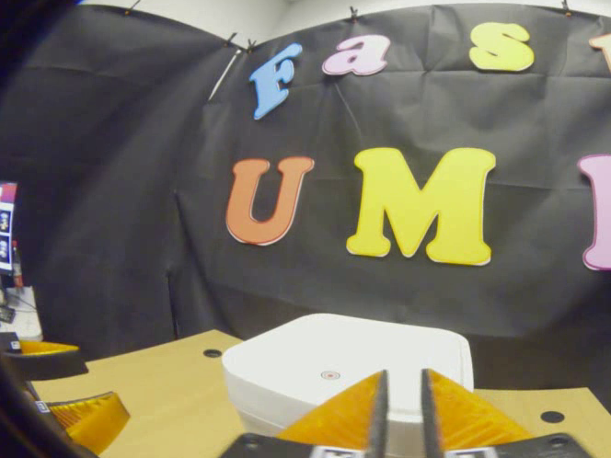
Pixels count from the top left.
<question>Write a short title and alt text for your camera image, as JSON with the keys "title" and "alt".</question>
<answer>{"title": "White Container Before a Lettered Backdrop", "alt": "A white rounded container on a wooden table, with orange gripper fingers in the foreground and colorful letters on a black sheet behind."}</answer>
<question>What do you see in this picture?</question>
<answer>You see a white container with rounded corners on a light wooden table, with your orange gripper fingers in front and large colorful letters on a black backdrop behind it.</answer>
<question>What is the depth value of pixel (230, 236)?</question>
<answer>Approx. 961 mm</answer>
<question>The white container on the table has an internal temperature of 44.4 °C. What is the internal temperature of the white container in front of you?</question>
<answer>44.4 °C</answer>
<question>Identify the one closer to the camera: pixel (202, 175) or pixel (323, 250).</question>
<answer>Pixel (323, 250)</answer>
